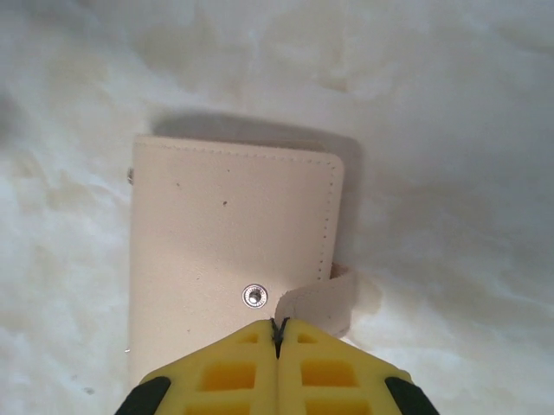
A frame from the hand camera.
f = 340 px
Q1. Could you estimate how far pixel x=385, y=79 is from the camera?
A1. 11.4 centimetres

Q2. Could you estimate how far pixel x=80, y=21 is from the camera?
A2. 13.9 centimetres

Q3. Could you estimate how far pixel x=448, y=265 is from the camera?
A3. 11.7 centimetres

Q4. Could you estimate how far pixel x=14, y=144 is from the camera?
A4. 15.6 centimetres

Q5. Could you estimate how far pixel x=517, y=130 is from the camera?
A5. 10.6 centimetres

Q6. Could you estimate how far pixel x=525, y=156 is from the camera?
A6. 10.7 centimetres

